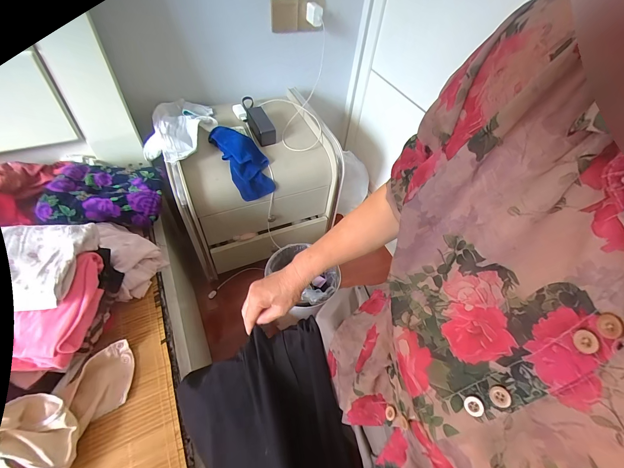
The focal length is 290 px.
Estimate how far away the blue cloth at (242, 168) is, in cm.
79.7
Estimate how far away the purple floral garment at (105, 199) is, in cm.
67.6
